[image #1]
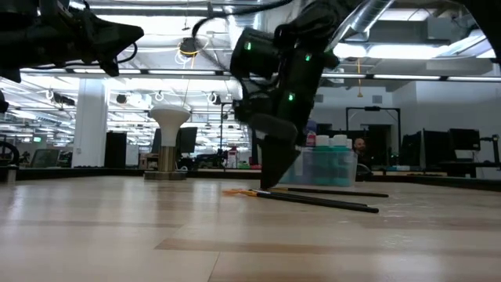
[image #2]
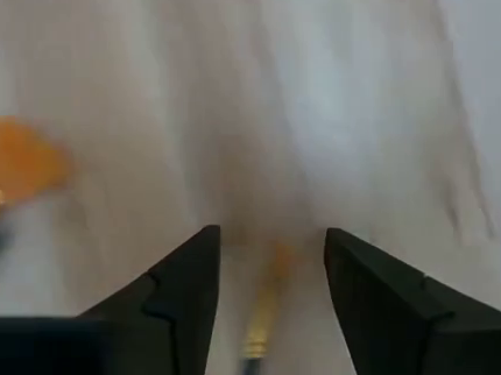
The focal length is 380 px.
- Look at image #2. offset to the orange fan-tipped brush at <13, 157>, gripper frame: left: 7.1 centimetres, up: 2.5 centimetres and forward: 0.1 centimetres
